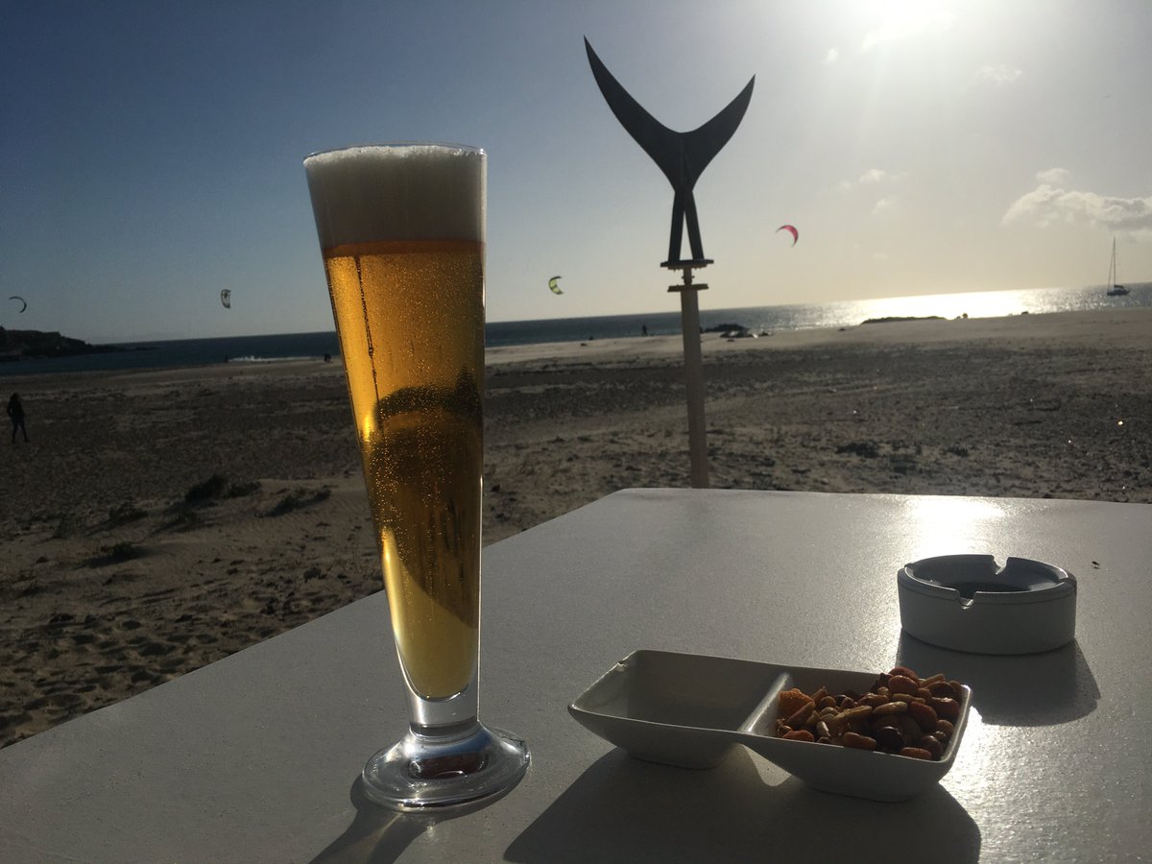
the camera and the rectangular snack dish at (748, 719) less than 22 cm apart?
Nope.
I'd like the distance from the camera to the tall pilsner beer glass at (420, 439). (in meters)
~0.483 m.
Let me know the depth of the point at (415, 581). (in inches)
~19.2 in.
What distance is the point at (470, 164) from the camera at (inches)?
~19.4 in.
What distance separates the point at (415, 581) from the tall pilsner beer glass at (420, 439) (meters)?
~0.051 m.
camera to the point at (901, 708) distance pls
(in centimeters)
~46.4 cm.
